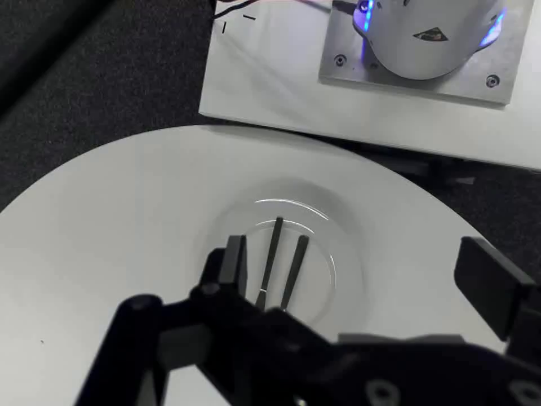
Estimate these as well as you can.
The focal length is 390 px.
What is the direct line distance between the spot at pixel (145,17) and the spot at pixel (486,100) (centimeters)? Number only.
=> 130.5
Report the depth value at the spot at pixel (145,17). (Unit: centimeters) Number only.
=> 143.5
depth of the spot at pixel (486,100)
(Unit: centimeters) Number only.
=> 52.7
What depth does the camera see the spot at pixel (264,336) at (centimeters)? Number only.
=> 9.0
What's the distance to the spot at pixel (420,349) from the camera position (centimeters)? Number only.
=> 8.3
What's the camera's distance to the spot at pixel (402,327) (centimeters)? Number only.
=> 57.1
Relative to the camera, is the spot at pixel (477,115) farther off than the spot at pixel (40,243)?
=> no
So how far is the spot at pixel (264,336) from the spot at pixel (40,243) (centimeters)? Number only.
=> 73.1
